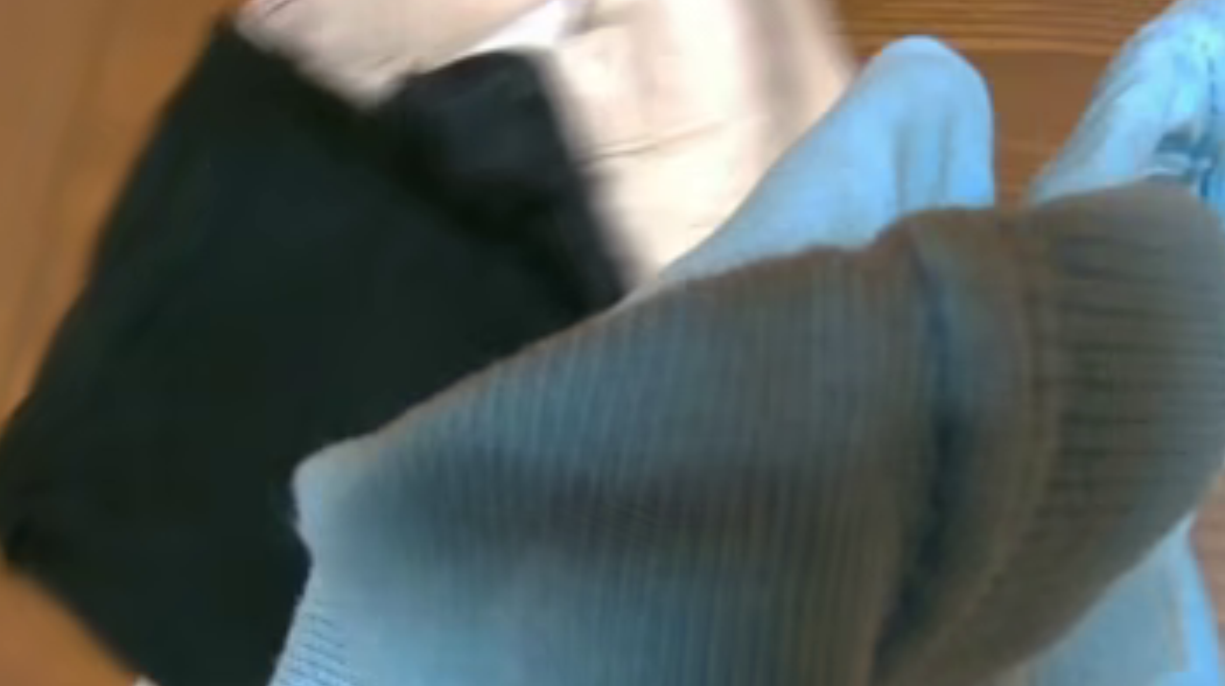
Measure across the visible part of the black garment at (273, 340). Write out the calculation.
Physical size ≈ 20.9 cm
Opposite edges: (63, 599), (505, 56)
Size in the image = √((505 − 63)² + (599 − 56)²) = 700 px
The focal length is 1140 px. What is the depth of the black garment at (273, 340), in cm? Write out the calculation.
Distance = focal length × physical size ÷ size in the image = 1140 × 20.9 ÷ 700 = 34.0 cm
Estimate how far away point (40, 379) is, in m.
0.349
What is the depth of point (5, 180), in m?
0.516
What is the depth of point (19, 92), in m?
0.512
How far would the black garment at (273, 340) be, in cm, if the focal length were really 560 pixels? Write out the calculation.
Distance = focal length × physical size ÷ size in the image = 560 × 20.9 ÷ 700 = 16.7 cm
